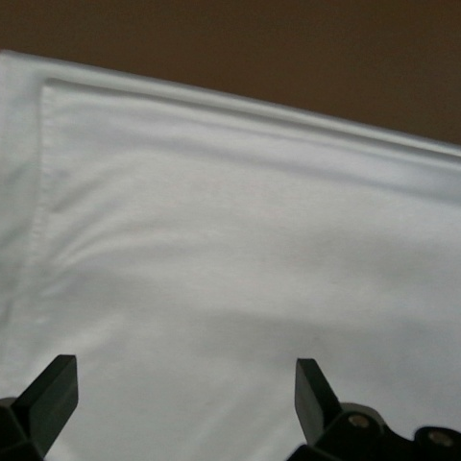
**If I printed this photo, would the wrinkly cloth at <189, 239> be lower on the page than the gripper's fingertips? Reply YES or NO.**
NO.

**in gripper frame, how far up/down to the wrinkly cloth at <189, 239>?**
The gripper should go 4.7 centimeters up.

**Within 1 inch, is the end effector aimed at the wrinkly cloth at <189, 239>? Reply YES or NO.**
NO

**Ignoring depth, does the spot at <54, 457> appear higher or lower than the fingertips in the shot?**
The spot at <54, 457> is lower in the shot.

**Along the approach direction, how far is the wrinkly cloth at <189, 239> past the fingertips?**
13.4 centimeters or so.

